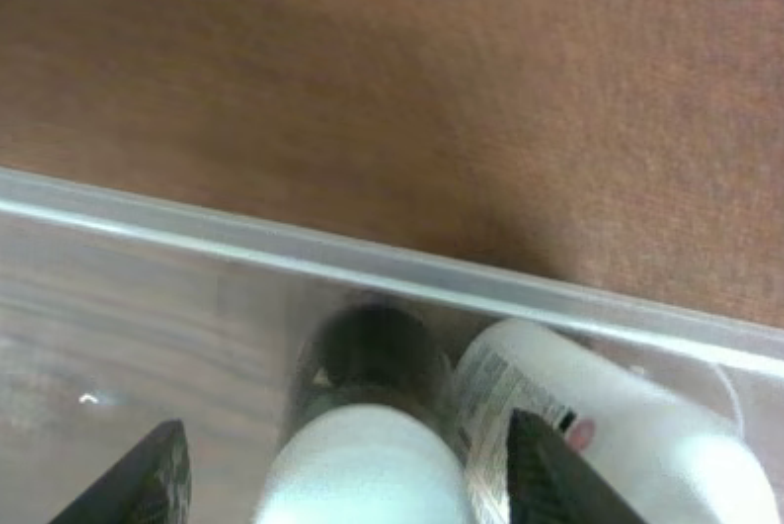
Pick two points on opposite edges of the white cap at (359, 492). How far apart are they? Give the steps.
True size ~ 2.7 cm
Endpoints: (263, 492), (467, 492)
Size in the image = 467 - 263 = 204 px
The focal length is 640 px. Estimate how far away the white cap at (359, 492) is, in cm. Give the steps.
Depth = focal length * true size / size in the image = 640 * 2.7 / 204 = 8.5 cm
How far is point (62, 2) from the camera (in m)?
0.204
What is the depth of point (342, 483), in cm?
8.2
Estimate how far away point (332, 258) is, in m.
0.198
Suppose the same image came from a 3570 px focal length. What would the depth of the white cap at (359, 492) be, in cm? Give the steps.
Depth = focal length * true size / size in the image = 3570 * 2.7 / 204 = 47.2 cm
